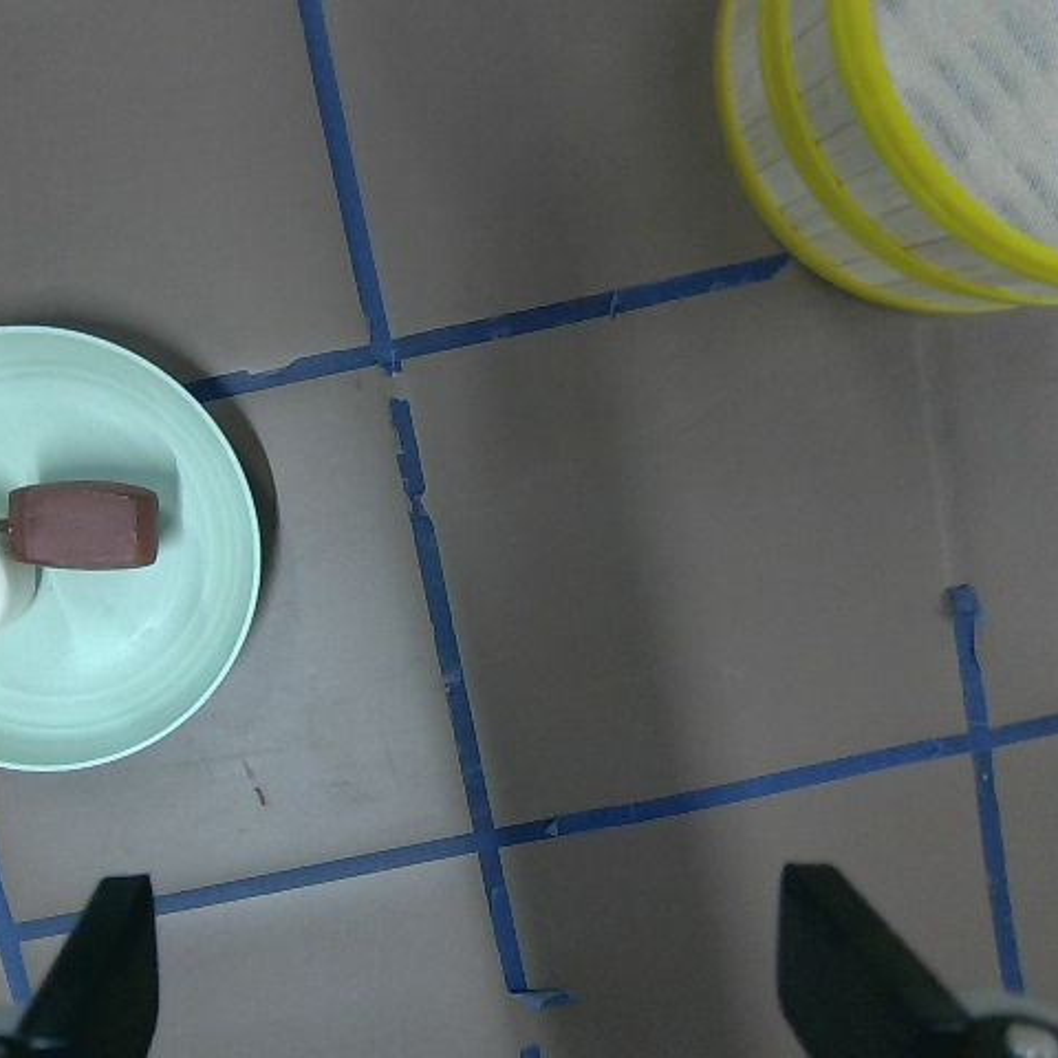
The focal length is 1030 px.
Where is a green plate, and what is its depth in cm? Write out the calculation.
Location: (113, 660)
Edge pixels: (34, 327), (34, 768)
Span in the image = 768 - 327 = 441 px
Physical span ~ 20.0 cm
Depth = focal length * physical span / span in the image = 1030 * 20.0 / 441 = 46.7 cm
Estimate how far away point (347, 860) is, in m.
0.511
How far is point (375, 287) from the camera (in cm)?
46.0
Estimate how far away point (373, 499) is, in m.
0.478
